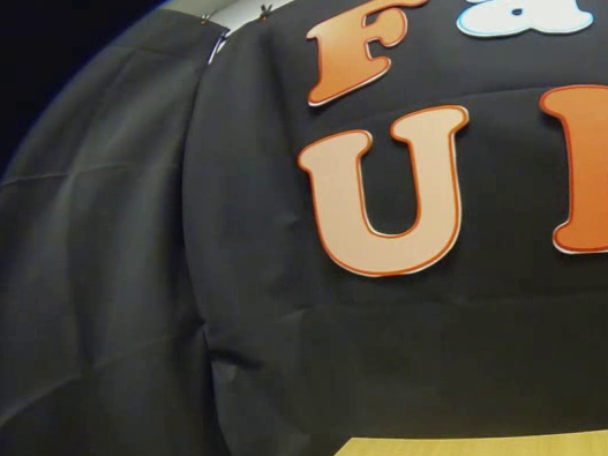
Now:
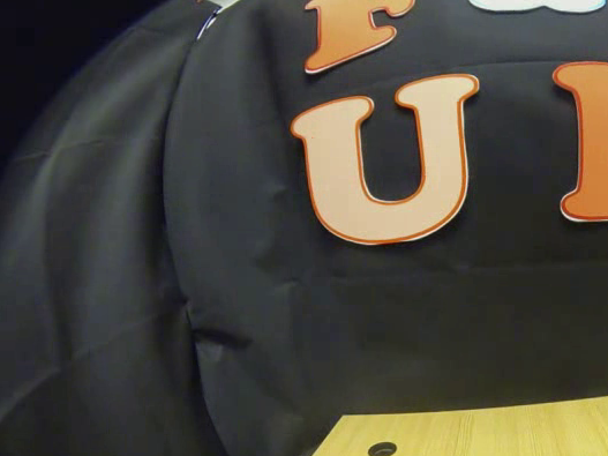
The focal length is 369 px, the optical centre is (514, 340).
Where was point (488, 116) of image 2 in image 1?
[479, 146]
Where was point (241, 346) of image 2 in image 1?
[254, 368]
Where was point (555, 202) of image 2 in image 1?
[548, 234]
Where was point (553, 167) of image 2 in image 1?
[544, 198]
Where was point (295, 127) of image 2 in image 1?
[302, 160]
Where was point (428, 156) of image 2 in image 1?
[423, 189]
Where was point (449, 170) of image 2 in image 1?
[443, 203]
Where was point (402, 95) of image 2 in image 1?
[396, 128]
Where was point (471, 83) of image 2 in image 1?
[460, 115]
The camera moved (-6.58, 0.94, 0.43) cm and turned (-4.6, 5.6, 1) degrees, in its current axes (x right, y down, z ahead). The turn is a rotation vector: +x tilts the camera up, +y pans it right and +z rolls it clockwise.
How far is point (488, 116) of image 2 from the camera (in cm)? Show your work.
In image 1: (479, 146)
Lens distortion: too large to triangulate
Depth ≈ 44.6 cm
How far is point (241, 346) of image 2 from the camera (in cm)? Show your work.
In image 1: (254, 368)
Lens distortion: too large to triangulate
Depth ≈ 50.4 cm
